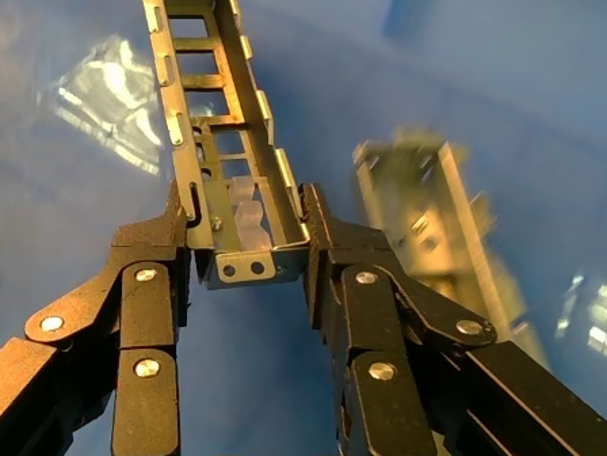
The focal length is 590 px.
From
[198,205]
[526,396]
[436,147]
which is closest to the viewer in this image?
[526,396]

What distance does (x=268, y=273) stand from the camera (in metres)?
0.13

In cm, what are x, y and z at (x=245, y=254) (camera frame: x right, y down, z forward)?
(-1.3, 0.6, 13.2)

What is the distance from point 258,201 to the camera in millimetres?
149

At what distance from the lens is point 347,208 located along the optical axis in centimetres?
19.5

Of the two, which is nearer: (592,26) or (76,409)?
(76,409)

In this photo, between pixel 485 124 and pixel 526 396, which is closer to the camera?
pixel 526 396

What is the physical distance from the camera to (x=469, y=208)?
0.17 meters

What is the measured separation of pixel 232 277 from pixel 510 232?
0.11 metres

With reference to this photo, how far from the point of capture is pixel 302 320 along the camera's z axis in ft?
0.58

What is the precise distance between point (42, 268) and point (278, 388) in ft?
0.25

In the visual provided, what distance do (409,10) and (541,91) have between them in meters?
0.06

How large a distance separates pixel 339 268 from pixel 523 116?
14.2 centimetres

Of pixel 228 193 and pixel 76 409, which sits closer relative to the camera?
pixel 76 409

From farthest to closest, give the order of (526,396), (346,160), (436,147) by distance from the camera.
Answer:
1. (346,160)
2. (436,147)
3. (526,396)

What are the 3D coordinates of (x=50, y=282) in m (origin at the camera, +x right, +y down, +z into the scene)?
(-0.074, 0.016, 0.165)

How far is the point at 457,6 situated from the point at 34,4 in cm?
16.2

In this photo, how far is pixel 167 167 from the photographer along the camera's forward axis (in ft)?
0.63

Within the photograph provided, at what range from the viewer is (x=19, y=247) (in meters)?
0.17

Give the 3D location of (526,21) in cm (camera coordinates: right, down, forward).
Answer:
(7.3, -6.9, 20.4)

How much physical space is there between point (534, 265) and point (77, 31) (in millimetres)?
182

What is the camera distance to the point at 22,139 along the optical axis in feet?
0.62

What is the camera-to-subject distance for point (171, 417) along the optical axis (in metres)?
0.08
